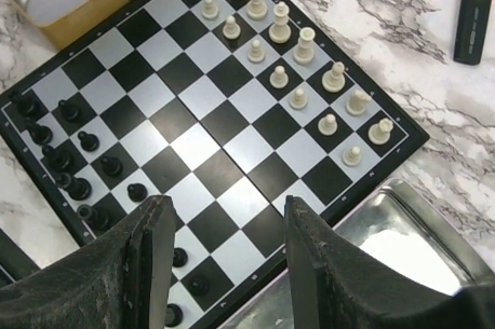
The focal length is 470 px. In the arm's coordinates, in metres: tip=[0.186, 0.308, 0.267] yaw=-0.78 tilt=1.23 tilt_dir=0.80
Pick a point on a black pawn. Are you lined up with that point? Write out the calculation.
Black pawn: at (134, 188)
Spot straight below the gripper: (250, 275)
Error right in the picture ≈ -0.093 m
Error up in the picture ≈ 0.068 m
Picture right, in the arm's axes = (cos(yaw), sin(yaw)) = (cos(-0.78), sin(-0.78)) = (0.711, -0.703)
Picture up, in the arm's axes = (-sin(yaw), cos(yaw)) = (0.703, 0.711)
Move = error right × picture right + error up × picture up = -0.093 × (0.711, -0.703) + 0.068 × (0.703, 0.711) = (-0.018, 0.114) m
Goal = tip + move = (0.186, 0.308) + (-0.018, 0.114) = (0.168, 0.422) m
Distance to move = √((-0.018)² + 0.114²) = 0.115 m
Lined up (within 0.02 m)? 0.115 ≥ 0.02, so no
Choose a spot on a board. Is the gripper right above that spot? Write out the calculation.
Board: at (185, 112)
Spot straight below the gripper: (250, 275)
Error right in the picture ≈ -0.054 m
Error up in the picture ≈ 0.137 m
Picture right, in the arm's axes = (cos(yaw), sin(yaw)) = (cos(-0.78), sin(-0.78)) = (0.711, -0.703)
Picture up, in the arm's axes = (-sin(yaw), cos(yaw)) = (0.703, 0.711)
Move = error right × picture right + error up × picture up = -0.054 × (0.711, -0.703) + 0.137 × (0.703, 0.711) = (0.058, 0.135) m
Goal = tip + move = (0.186, 0.308) + (0.058, 0.135) = (0.244, 0.443) m
Distance to move = √(0.058² + 0.135²) = 0.147 m
Lined up (within 0.02 m)? 0.147 ≥ 0.02, so no
